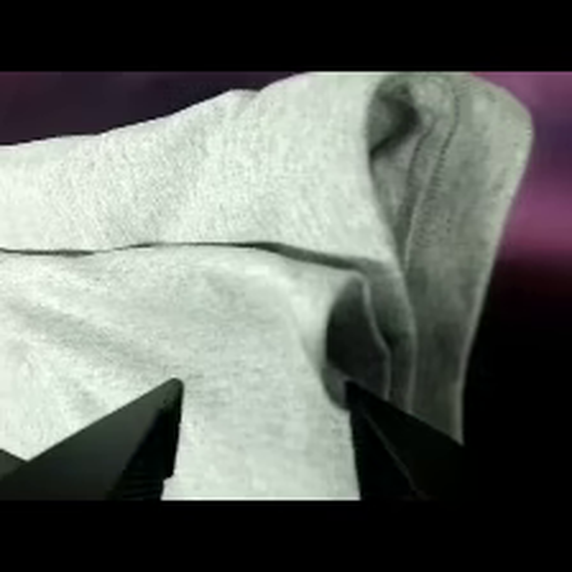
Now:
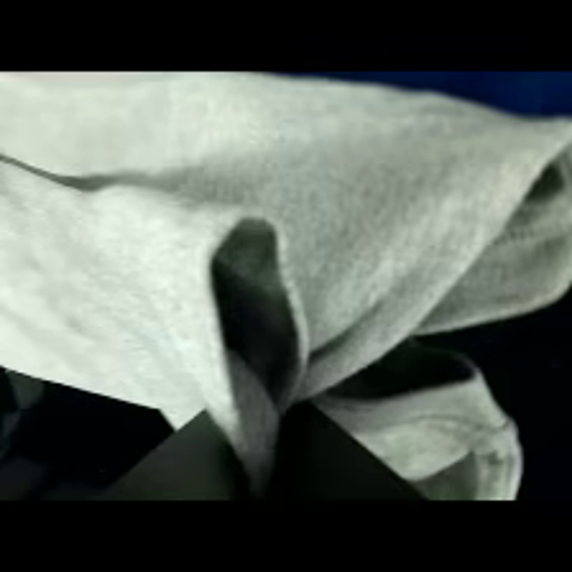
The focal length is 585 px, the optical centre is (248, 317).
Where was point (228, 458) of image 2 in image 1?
on the gripper
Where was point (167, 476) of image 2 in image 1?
on the gripper
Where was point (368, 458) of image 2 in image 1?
on the gripper
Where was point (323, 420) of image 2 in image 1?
on the gripper
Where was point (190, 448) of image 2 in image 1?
on the gripper
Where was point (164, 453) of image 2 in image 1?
on the gripper
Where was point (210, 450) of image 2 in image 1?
on the gripper
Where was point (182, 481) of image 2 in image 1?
on the gripper
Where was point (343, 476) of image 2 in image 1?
on the gripper
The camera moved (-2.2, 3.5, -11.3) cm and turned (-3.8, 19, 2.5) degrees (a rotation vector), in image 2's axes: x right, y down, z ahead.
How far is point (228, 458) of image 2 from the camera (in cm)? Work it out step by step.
Same point in image 1: it moves with the camera, so can't triangulate
Depth by eye ≈ 11.7 cm
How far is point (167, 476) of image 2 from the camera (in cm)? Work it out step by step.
Same point in image 1: it moves with the camera, so can't triangulate
Depth by eye ≈ 10.6 cm
